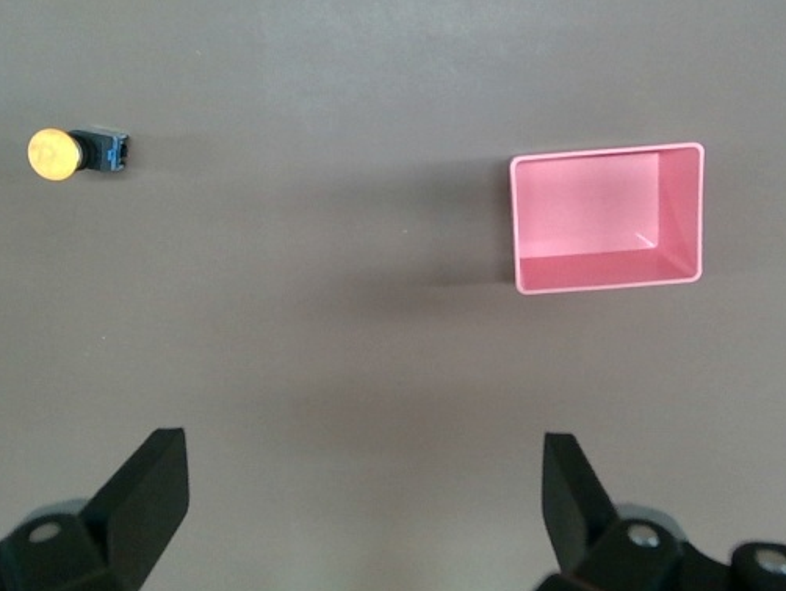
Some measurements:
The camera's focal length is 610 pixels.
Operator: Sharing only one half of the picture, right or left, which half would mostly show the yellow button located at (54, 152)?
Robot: left
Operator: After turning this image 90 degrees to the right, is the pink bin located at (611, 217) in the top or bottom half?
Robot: bottom
